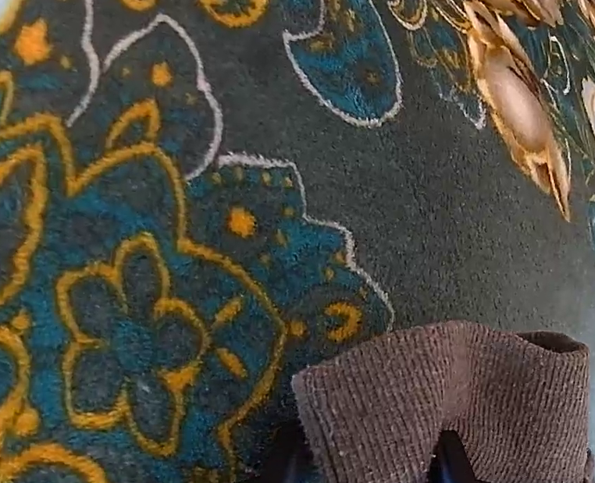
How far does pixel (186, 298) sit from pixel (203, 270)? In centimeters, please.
0.8 centimetres
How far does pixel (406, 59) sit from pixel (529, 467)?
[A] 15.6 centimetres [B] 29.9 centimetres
[A]
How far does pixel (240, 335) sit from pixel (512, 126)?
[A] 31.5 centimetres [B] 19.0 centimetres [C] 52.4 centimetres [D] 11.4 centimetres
[B]
